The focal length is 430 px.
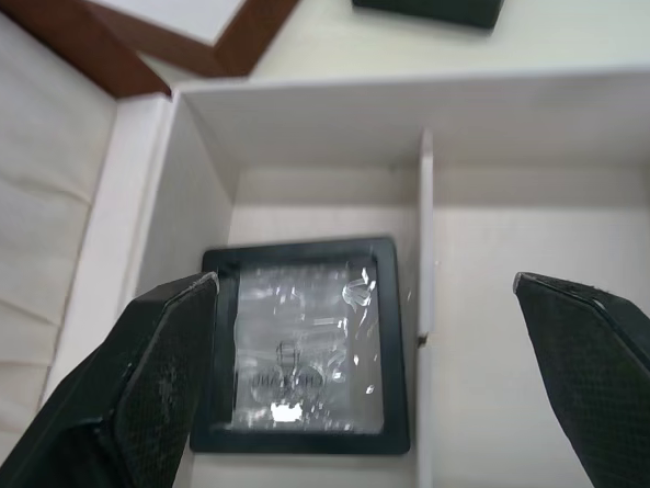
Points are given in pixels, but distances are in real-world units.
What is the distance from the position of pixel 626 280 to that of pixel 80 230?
175 mm

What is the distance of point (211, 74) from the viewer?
0.20 m

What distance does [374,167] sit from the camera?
164 mm

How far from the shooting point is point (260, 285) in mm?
152

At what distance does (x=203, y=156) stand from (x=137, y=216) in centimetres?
3.4

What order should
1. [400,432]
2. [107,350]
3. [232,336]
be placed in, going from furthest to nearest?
[232,336] → [400,432] → [107,350]

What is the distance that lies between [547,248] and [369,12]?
0.13 metres

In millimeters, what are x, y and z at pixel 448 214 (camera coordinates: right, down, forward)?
(45, -11, 156)

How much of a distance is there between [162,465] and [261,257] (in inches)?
3.59

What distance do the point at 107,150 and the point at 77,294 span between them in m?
0.05

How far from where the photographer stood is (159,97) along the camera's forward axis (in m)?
0.14

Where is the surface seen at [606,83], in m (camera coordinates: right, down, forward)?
(0.078, -0.044, 0.117)

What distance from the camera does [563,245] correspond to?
0.15 meters

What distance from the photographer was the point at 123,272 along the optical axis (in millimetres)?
120

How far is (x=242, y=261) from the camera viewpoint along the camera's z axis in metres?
0.15

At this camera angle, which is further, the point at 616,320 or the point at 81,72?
the point at 81,72

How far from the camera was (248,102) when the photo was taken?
5.60 inches

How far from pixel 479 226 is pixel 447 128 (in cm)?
3.7

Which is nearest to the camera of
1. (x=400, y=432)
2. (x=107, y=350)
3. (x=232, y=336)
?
(x=107, y=350)

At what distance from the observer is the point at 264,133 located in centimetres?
15.5

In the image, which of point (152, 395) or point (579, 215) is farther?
point (579, 215)

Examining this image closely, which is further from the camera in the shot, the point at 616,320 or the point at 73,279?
the point at 73,279

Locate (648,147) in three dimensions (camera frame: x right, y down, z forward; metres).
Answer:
(0.107, -0.032, 0.141)
